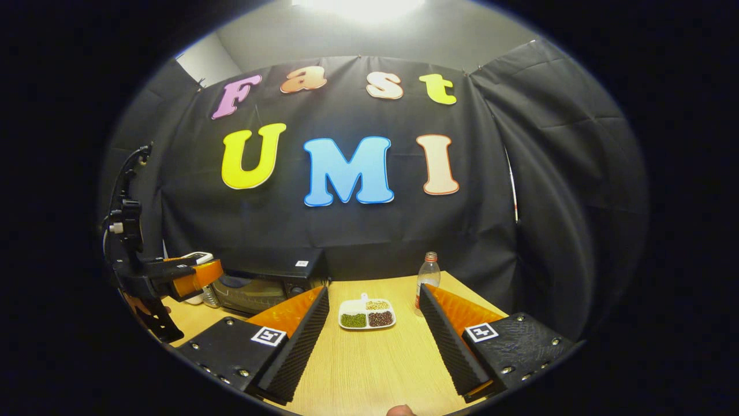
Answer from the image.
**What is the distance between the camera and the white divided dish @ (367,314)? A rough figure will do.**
45cm

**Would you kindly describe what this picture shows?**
A fisheye view shows a gripper's two jaws over a light wooden table with a white divided dish and a bottle, in front of a black cloth with colourful letters spelling "Fast UMI".

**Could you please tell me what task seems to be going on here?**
A two-jawed gripper seems to be positioned over a table to handle something on it, though the exact task isn't clear.

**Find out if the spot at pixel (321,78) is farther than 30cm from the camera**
yes

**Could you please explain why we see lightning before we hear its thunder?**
Light travels through air much faster than sound does, so the flash reaches us first.

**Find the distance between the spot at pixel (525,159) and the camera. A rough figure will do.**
59cm

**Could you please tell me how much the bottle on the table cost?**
Sorry, the photo can't tell me that.

